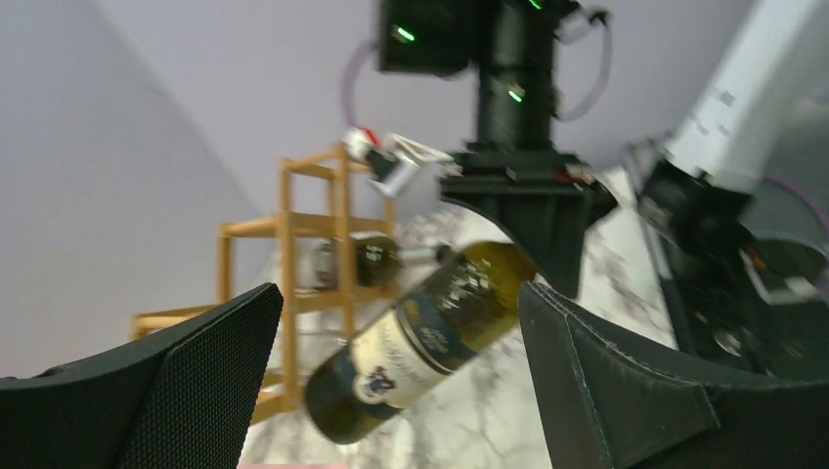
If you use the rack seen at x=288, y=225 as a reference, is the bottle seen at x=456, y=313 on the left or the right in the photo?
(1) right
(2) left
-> 1
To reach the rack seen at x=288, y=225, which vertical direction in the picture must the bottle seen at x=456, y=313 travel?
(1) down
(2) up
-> 2
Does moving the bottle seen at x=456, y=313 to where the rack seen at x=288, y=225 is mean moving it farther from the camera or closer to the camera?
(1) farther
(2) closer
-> 1
